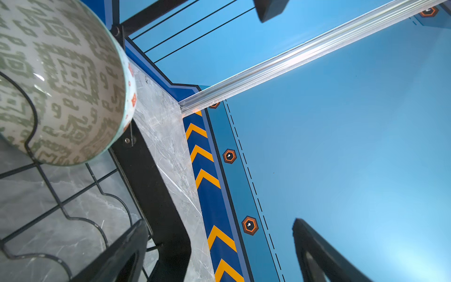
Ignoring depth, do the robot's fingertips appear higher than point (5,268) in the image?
Yes.

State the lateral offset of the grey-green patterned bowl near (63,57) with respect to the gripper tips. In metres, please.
About 0.15 metres left.

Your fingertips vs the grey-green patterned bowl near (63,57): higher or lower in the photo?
In the photo, the fingertips appear lower than the grey-green patterned bowl near (63,57).

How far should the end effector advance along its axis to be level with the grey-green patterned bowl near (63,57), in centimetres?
10 centimetres forward.

